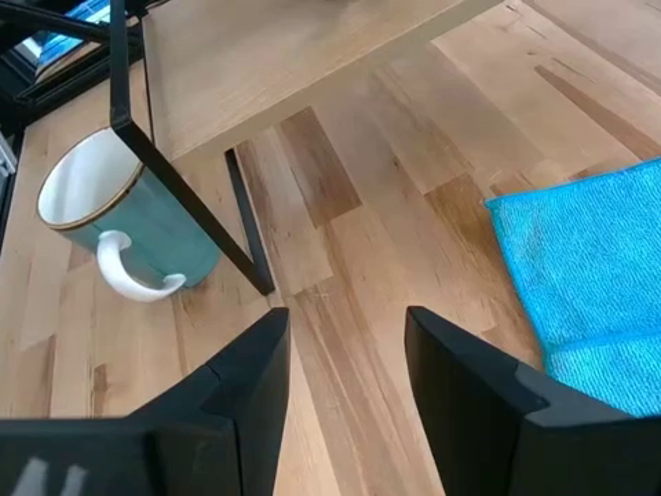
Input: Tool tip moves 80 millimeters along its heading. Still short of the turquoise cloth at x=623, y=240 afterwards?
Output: yes
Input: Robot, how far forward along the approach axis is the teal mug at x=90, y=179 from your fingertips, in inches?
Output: 9.7 inches
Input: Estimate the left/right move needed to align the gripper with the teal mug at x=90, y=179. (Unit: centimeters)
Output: left by 18.3 centimeters
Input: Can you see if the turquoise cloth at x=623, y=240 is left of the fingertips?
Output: no
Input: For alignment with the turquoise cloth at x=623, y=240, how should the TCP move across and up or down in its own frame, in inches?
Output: right by 7.0 inches and down by 1.3 inches
